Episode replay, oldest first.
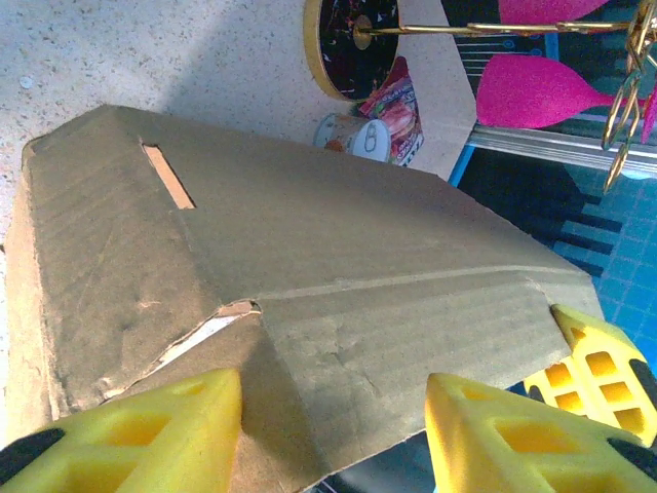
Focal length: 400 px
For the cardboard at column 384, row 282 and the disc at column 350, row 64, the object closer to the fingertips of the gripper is the cardboard.
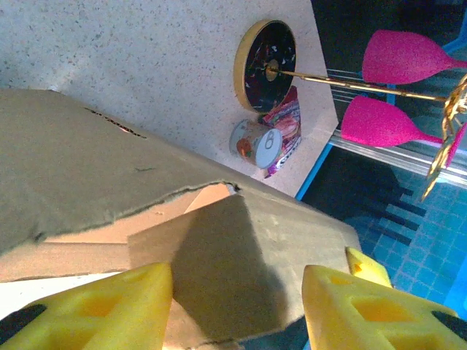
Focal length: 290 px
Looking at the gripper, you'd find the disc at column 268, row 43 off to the right in this shot.
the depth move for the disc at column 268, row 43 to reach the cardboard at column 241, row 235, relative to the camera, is closer
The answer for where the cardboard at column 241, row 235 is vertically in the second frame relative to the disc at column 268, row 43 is down.
